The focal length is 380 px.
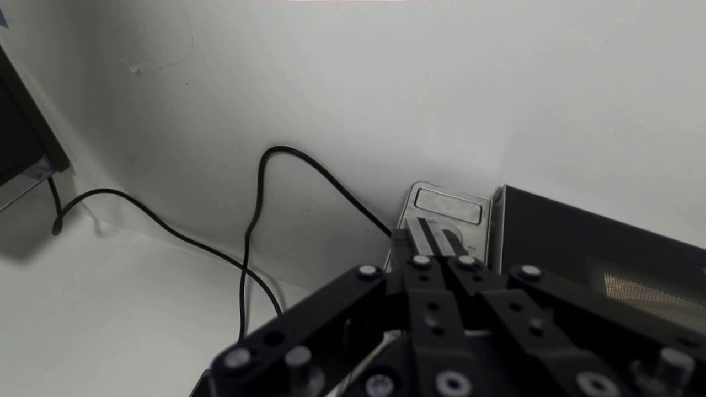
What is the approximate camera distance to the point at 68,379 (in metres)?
0.524

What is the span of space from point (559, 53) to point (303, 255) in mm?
411

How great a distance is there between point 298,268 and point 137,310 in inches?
10.36

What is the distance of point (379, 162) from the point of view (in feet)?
1.305

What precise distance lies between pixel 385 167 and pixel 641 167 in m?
0.221

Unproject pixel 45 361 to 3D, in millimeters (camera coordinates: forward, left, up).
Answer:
(539, 430, -233)

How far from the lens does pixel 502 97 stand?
30.9cm

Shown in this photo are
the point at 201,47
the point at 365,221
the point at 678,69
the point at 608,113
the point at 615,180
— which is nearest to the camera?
the point at 678,69

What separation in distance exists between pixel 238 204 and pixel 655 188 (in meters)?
0.463

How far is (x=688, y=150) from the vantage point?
290mm

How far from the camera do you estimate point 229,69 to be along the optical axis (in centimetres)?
37.8

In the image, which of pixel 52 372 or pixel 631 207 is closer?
pixel 631 207

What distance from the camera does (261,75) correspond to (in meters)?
0.370

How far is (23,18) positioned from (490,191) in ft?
1.770

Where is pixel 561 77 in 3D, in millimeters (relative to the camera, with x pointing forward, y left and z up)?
(285, -161, 91)

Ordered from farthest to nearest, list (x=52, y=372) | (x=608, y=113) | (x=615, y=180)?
1. (x=52, y=372)
2. (x=615, y=180)
3. (x=608, y=113)

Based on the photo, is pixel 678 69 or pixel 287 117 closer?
pixel 678 69

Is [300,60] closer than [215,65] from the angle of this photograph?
Yes

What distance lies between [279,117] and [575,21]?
0.883 feet

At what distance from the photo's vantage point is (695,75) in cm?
25.7

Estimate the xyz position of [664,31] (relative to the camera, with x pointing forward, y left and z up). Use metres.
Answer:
(0.246, -0.206, 0.108)

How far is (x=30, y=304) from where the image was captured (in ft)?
1.955

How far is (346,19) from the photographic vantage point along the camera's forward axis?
1.008ft
